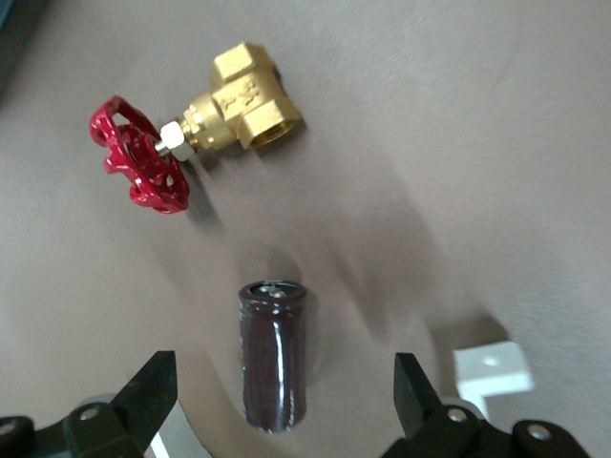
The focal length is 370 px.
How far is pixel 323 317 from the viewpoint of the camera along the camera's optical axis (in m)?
0.177

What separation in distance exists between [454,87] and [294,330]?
0.120m

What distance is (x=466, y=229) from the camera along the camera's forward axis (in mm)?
153

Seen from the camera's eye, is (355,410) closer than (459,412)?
No

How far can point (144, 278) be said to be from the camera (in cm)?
19.9

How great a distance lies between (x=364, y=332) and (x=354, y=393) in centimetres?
3.3

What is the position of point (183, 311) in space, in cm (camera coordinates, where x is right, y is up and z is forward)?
(-6.7, -4.2, 19.7)

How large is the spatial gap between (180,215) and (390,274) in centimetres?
10.7

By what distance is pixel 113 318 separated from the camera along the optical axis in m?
0.210

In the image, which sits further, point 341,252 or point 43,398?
point 43,398

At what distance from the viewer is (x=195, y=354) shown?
0.657 ft

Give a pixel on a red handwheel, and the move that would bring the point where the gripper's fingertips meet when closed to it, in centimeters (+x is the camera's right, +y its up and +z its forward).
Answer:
(144, 165), offset (-5.4, 8.9, -1.9)

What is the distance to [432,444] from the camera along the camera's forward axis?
3.42 inches

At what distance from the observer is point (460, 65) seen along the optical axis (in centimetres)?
14.2

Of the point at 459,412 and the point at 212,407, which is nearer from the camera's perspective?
the point at 459,412

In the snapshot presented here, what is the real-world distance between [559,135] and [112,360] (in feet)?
0.823

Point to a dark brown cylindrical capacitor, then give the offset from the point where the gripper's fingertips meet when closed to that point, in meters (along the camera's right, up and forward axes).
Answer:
(274, 353), offset (-0.004, 0.010, -0.006)

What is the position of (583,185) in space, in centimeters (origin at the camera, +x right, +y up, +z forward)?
(10.4, 1.8, 13.9)

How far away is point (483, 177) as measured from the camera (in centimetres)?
14.7
